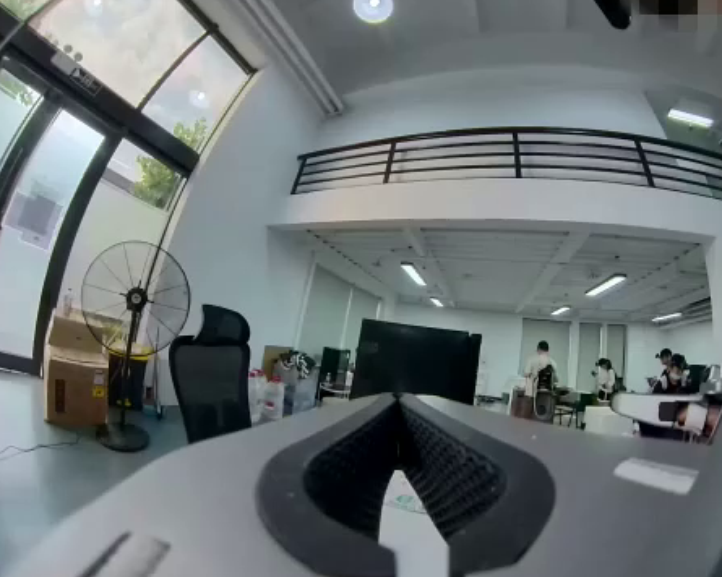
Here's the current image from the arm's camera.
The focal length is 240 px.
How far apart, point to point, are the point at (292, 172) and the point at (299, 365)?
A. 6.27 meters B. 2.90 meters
B
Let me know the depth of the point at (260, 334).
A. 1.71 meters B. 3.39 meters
B
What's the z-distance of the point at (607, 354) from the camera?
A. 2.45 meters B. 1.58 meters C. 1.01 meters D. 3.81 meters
D
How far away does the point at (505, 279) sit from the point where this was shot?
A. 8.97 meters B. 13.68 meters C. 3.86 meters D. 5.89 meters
C
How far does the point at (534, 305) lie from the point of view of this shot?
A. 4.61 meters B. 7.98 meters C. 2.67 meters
A
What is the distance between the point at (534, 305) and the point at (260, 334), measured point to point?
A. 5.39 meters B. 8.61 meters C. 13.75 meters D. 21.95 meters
A
